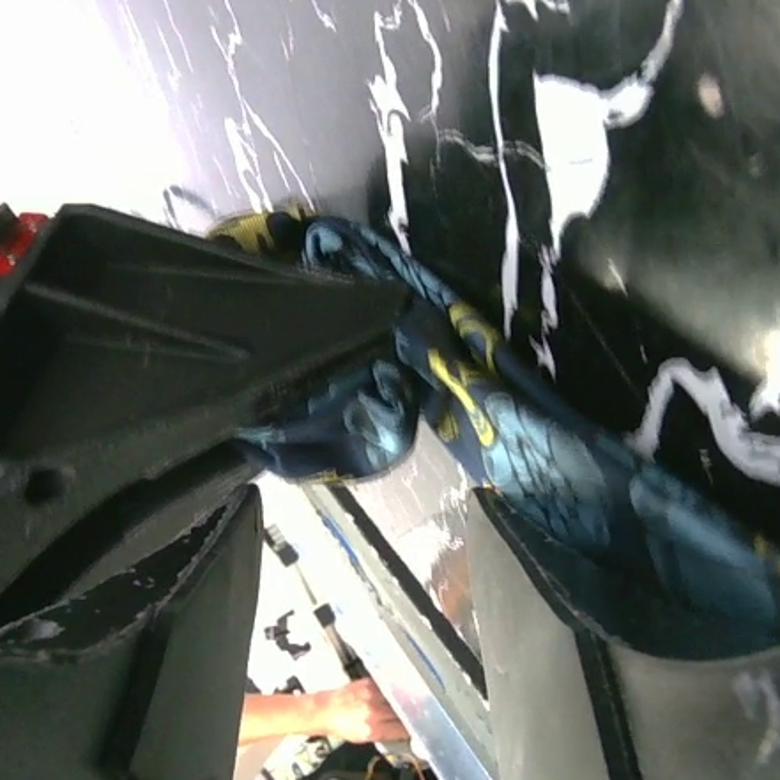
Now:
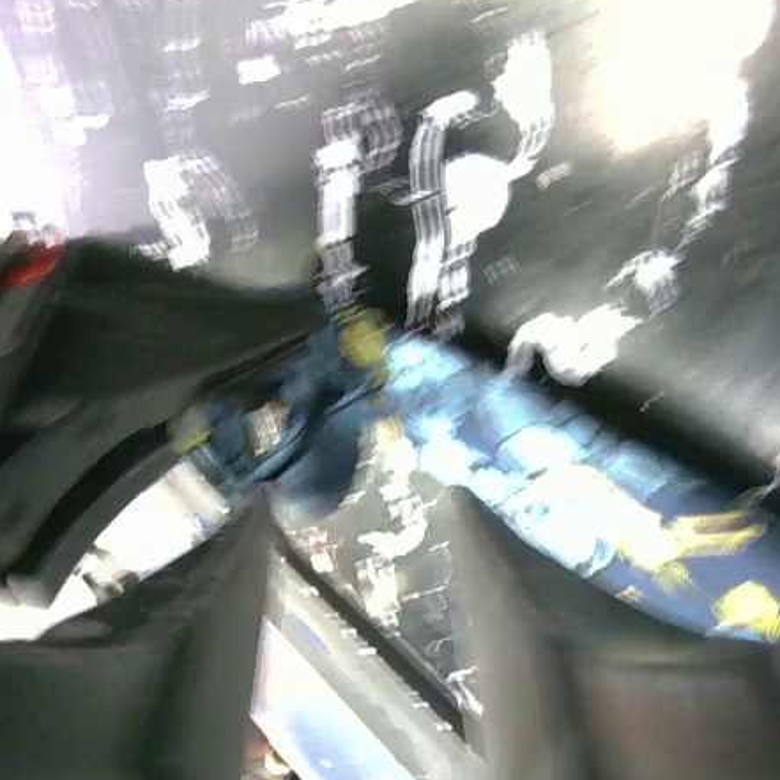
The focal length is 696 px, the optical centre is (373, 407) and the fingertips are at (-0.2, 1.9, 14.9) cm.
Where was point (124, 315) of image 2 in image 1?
[120, 314]
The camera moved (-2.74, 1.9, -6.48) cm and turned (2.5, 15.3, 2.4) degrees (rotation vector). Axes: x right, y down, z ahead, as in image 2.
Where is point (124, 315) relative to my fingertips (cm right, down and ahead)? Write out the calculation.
Match in image 1: (120, 314)
Lens distortion: small
Corrected for the turn = (120, 314) rotated by (-2.5, -15.3, -2.4) degrees = (-121, 350)
Shift in x = -121 - 124 = -245 px
Pixels from centre = -121 - 373 = -494 px
Depth = (focal length * move right - pixels from centre * move ahead) / shift = (696 * (-2.74) - (-494) * (-6.48)) / (-245) = (-1907.04 - 3201.12) / (-245) = -5108.16 / (-245) = 20.8 cm
Right of the camera = (x - centre x) * depth / focal length = (124 - 373) * 20.8 / 696 = -7.4 cm
Down from the camera = (y - centre y) * depth / focal length = (315 - 407) * 20.8 / 696 = -2.7 cm
From the fingertips = (right, down, depth) - fingertips = (-7.4, -2.7, 20.8) - (-0.2, 1.9, 14.9) = (-7.2, -4.6, 5.9) cm
Is that point where the fingertips would close? no
